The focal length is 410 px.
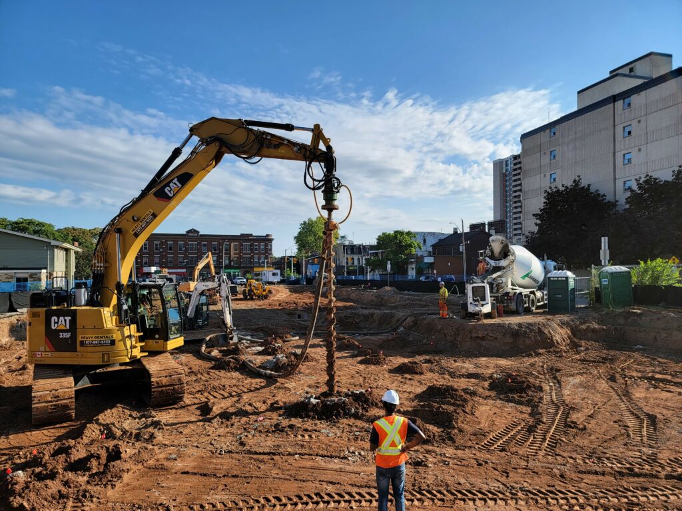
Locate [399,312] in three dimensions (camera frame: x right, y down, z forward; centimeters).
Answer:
(334, 326, 2339)

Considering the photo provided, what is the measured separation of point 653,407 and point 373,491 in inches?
298

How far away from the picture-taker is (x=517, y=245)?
22000 millimetres

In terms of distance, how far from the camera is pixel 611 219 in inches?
1377

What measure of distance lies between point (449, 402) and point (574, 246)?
115ft

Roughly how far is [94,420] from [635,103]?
51326mm

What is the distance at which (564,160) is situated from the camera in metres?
49.3

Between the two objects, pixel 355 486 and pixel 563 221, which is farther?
pixel 563 221

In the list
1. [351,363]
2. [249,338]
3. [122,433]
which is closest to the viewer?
[122,433]

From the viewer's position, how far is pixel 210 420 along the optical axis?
8.05 metres

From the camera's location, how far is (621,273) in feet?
62.1

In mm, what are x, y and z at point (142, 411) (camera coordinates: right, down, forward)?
(-4144, 3256, 8516)

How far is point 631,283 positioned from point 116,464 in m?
21.4

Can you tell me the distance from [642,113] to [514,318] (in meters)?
35.5

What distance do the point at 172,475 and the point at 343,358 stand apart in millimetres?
8870

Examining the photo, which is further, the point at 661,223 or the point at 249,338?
the point at 661,223

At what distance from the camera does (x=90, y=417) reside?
328 inches

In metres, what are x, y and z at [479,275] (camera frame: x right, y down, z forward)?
(7.14, 1.05, 21.02)

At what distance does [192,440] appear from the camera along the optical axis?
7074 mm

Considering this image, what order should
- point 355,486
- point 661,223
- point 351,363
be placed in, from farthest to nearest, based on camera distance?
point 661,223, point 351,363, point 355,486

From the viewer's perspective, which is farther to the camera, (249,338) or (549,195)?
(549,195)

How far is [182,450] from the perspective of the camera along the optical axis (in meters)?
6.66

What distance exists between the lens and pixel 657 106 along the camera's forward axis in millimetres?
38875
